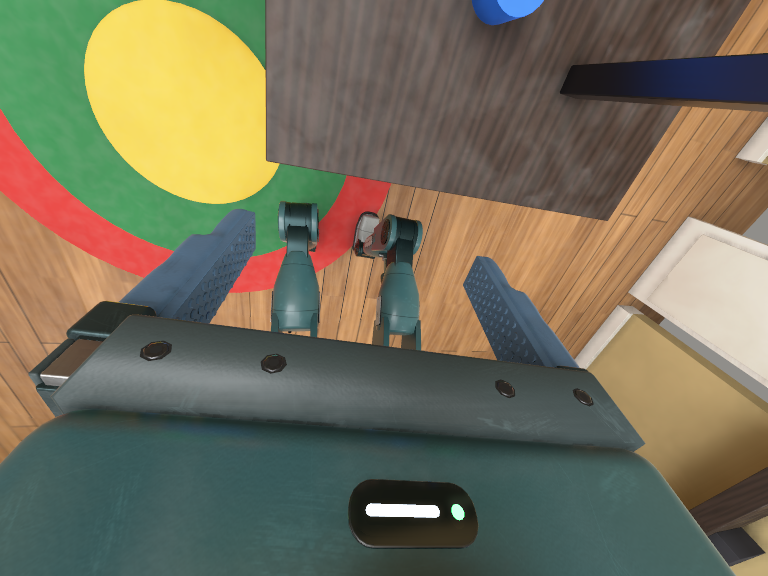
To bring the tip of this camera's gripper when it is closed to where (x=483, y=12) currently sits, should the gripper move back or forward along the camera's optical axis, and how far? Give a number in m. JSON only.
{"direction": "forward", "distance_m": 0.153}

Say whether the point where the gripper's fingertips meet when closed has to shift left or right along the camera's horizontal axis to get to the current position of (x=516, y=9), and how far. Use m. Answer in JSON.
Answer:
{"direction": "right", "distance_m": 0.133}

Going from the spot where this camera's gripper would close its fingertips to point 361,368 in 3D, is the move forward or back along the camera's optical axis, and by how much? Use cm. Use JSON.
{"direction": "back", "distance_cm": 9.0}

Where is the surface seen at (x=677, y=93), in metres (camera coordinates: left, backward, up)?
(-0.250, -0.251, 0.166)

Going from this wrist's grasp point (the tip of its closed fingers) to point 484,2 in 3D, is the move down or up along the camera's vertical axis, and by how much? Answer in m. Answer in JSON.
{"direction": "up", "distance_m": 0.264}

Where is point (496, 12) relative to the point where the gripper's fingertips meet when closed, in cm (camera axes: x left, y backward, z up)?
(-11.8, -13.7, 25.1)

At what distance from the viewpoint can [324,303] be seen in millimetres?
1483

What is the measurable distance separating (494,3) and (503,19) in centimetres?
2.3

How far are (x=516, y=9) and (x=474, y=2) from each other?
5.2 centimetres

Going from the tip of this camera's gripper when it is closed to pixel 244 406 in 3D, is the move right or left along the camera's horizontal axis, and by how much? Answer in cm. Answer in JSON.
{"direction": "left", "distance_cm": 1.6}

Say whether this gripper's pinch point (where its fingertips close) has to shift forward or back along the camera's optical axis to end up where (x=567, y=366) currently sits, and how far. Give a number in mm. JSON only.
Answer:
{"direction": "back", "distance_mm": 55}

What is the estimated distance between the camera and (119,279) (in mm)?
1227

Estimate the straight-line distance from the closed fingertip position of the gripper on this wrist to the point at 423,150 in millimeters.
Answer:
291

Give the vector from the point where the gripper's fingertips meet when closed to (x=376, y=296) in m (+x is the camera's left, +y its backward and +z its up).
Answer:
(0.031, -1.365, -0.062)

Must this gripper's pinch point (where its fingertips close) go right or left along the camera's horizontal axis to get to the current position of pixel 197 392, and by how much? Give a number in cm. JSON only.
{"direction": "left", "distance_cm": 2.4}

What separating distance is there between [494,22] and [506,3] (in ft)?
0.127

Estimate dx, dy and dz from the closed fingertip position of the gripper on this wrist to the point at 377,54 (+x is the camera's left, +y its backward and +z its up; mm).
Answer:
(0, -169, 236)

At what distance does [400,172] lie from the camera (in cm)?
39.6

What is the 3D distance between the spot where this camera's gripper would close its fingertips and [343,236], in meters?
1.170

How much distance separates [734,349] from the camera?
4.482ft
